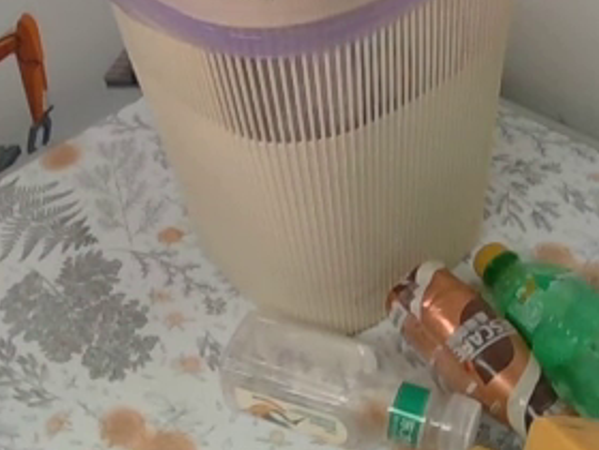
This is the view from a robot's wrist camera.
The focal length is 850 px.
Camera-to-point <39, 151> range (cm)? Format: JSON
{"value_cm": 92.2}

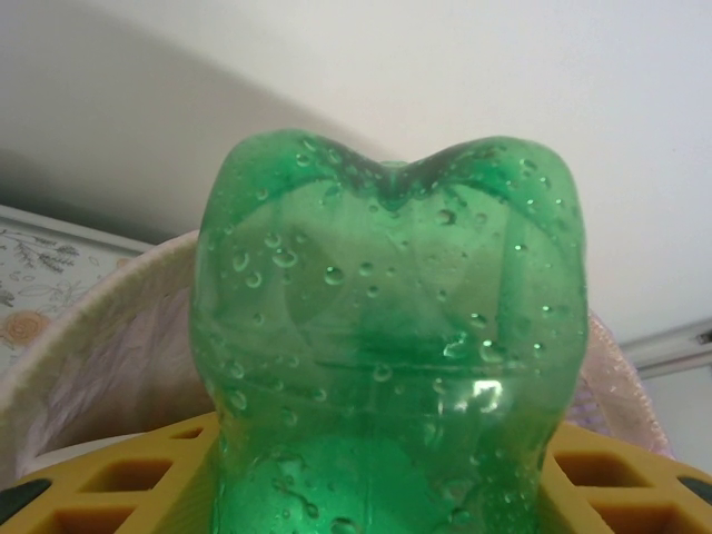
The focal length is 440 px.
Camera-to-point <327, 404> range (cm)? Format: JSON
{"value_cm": 6.4}

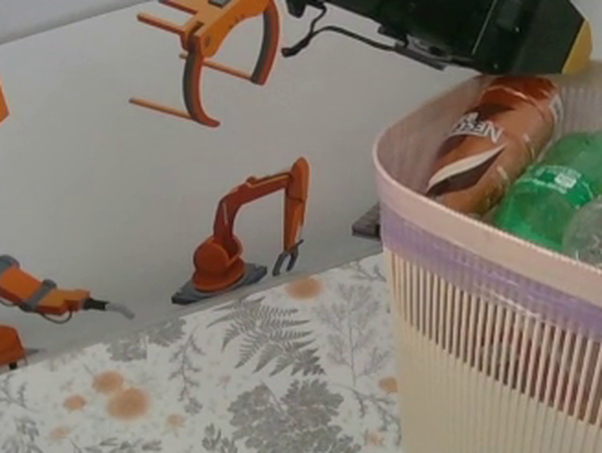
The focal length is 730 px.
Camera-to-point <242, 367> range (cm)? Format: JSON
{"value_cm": 72.3}

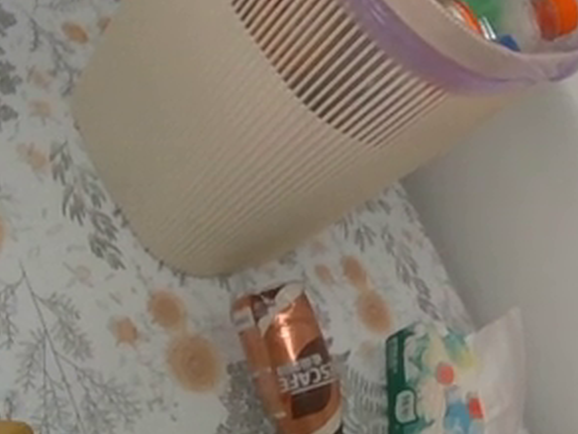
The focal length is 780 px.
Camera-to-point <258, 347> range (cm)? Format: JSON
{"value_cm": 54.4}

